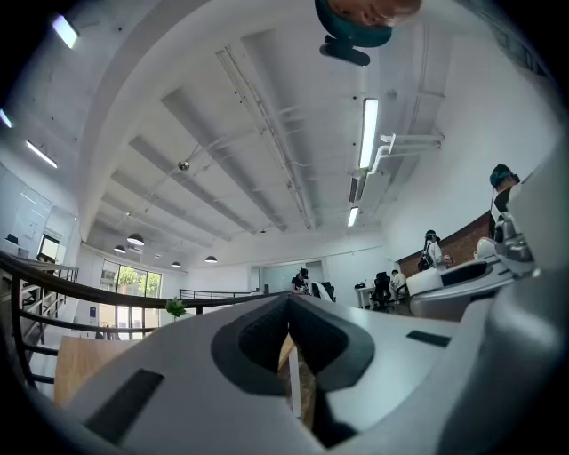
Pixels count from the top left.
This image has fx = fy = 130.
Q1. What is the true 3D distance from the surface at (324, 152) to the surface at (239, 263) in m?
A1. 5.72 meters or so.

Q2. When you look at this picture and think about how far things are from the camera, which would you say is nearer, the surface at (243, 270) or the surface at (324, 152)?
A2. It's the surface at (324, 152).

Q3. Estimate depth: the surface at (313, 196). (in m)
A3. Somewhere near 3.78 meters.

